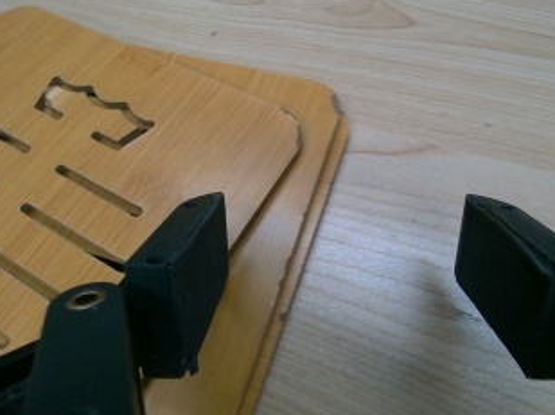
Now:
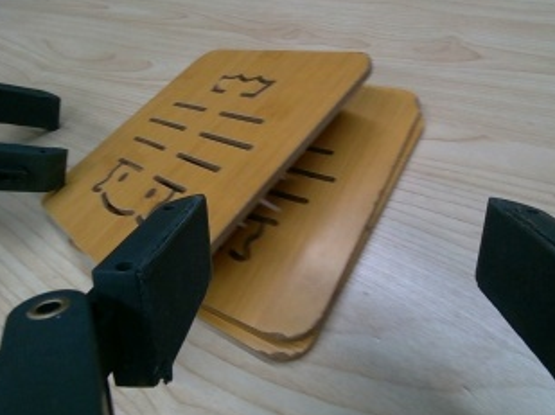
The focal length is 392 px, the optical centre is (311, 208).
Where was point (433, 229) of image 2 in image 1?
[376, 301]
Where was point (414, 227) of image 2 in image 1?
[348, 300]
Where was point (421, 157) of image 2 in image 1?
[349, 181]
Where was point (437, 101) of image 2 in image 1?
[363, 90]
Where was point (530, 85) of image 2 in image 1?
[480, 66]
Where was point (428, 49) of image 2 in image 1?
[344, 9]
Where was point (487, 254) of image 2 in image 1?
on the gripper
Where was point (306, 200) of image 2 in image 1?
hidden
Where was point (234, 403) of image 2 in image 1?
out of view
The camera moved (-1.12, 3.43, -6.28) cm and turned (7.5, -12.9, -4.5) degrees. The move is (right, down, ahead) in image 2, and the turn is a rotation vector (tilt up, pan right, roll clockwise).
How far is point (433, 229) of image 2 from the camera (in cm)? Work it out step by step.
Same point in image 1: (376, 301)
Lens distortion: small
Without the rotation = (376, 301) rotated by (-7.5, 12.9, 4.5) degrees = (466, 375)
Disparity in y = 375 - 229 = 146 px
Pixels from centre = 375 - 208 = 167 px
Depth = (focal length × move down - pixels from centre × move ahead) / disparity = (392 × 3.43 - 167 × (-6.28)) / 146 = (1344.56 - (-1048.76)) / 146 = 2393.32 / 146 = 16.4 cm
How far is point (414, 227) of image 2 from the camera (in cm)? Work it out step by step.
Same point in image 1: (348, 300)
Lens distortion: small
Without the rotation = (348, 300) rotated by (-7.5, 12.9, 4.5) degrees = (434, 369)
Disparity in y = 369 - 227 = 142 px
Pixels from centre = 369 - 208 = 161 px
Depth = (focal length × move down - pixels from centre × move ahead) / disparity = (392 × 3.43 - 161 × (-6.28)) / 142 = (1344.56 - (-1011.08)) / 142 = 2355.64 / 142 = 16.6 cm
